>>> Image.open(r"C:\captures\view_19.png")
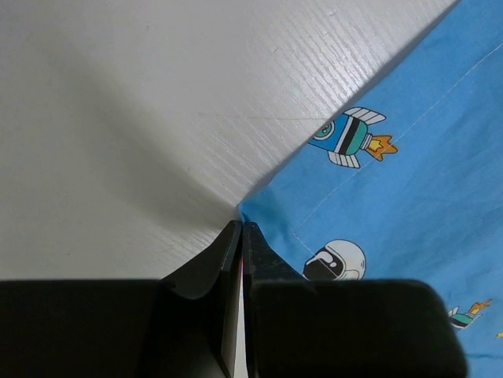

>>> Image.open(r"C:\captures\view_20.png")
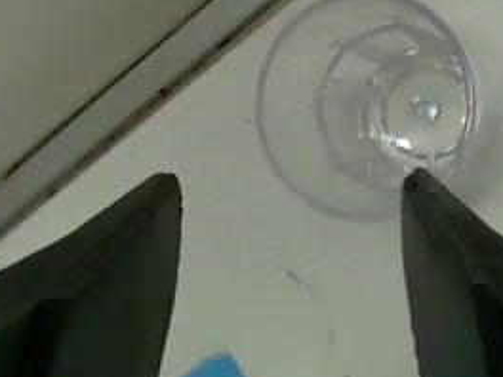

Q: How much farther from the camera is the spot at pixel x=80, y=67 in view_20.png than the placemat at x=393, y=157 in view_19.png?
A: 10.7 in
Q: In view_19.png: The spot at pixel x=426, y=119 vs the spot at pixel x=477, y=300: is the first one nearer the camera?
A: Yep
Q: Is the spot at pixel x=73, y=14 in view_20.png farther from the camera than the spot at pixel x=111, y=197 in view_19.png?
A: Yep
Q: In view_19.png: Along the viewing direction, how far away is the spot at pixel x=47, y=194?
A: Approx. 5.2 in
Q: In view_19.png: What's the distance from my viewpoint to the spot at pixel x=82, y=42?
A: Approx. 4.4 in
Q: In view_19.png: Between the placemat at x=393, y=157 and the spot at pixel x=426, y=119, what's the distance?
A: Approx. 0.8 in
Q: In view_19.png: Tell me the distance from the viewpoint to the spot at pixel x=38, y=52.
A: Approx. 4.3 in
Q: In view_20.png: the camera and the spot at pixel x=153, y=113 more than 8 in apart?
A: Yep
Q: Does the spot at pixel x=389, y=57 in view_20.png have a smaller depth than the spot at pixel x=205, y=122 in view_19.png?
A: Nope
